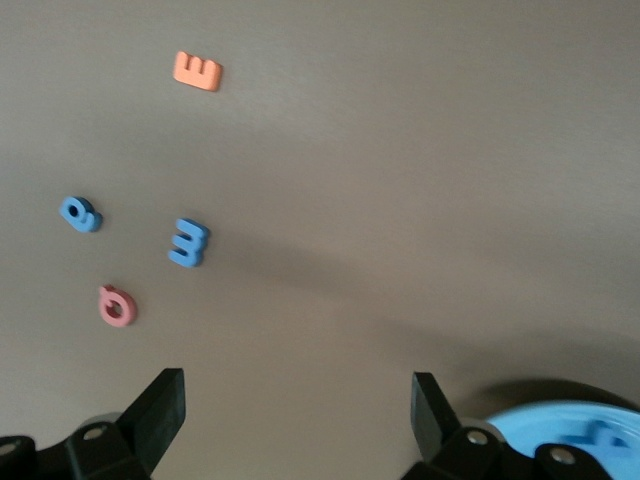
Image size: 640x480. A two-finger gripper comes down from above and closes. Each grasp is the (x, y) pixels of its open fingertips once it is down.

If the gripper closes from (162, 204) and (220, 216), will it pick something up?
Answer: No

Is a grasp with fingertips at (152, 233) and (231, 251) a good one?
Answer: Yes

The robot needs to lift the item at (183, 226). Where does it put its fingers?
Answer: [[166, 231], [215, 254]]

